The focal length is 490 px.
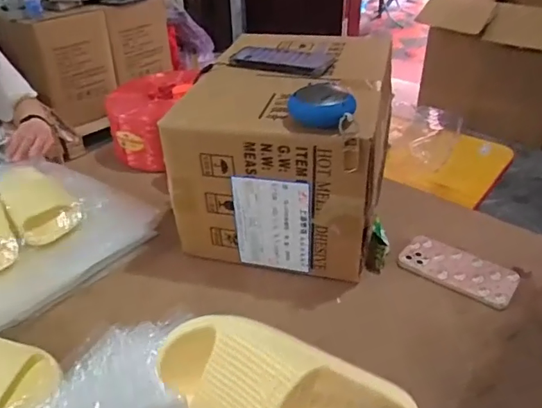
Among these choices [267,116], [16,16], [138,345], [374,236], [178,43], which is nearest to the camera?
[138,345]

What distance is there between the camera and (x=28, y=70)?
6.947 ft

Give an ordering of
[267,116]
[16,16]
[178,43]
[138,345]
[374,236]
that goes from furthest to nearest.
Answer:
[178,43]
[16,16]
[374,236]
[267,116]
[138,345]

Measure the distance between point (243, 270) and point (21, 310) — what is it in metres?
0.311

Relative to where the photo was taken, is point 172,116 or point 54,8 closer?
point 172,116

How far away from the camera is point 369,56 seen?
780 mm

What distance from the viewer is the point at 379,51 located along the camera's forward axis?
79.5 cm

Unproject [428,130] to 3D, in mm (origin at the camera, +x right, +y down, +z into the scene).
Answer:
(329, -153, 1027)

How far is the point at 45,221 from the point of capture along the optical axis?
2.500 feet

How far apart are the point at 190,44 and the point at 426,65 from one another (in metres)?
1.172

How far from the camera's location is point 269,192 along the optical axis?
652 mm

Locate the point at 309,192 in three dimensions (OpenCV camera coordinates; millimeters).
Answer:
(50, -15, 637)

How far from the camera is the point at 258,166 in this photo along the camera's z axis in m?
0.629

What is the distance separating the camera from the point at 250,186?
2.143 feet

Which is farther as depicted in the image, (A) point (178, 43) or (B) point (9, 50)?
(A) point (178, 43)

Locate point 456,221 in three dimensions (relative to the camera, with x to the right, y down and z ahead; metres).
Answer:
(0.306, 0.029, 0.811)

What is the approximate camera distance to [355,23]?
103.98 inches

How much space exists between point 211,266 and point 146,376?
0.223 m

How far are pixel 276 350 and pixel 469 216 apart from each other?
0.478 meters

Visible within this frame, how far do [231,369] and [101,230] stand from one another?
1.359 feet

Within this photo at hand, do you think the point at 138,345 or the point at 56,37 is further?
the point at 56,37

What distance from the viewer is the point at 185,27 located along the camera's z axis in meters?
2.435

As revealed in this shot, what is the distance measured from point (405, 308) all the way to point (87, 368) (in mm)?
387
